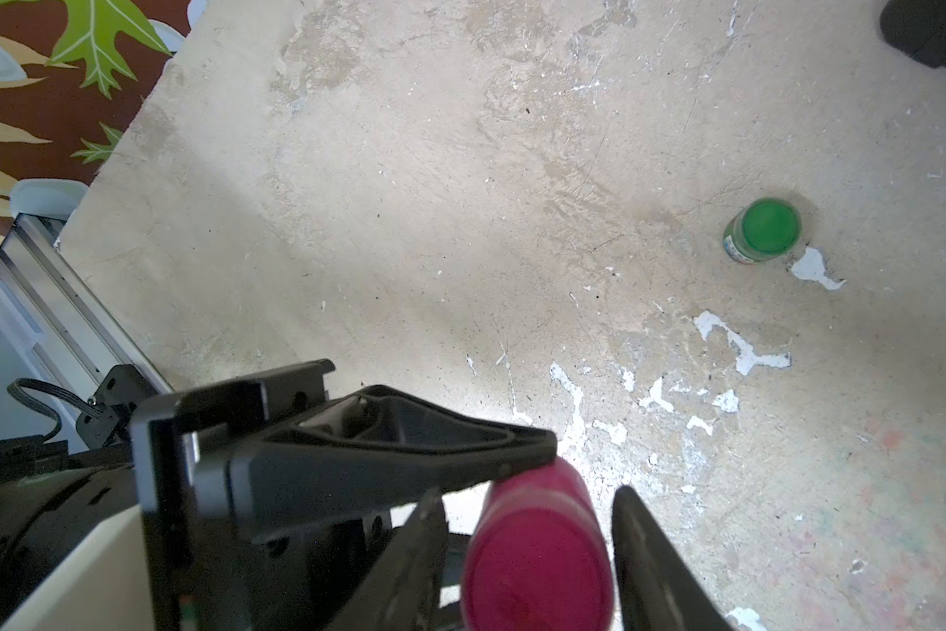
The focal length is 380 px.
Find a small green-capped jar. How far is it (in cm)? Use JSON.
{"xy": [763, 230], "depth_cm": 22.1}
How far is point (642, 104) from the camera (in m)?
0.277
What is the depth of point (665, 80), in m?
0.275
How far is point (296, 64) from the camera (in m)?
0.340
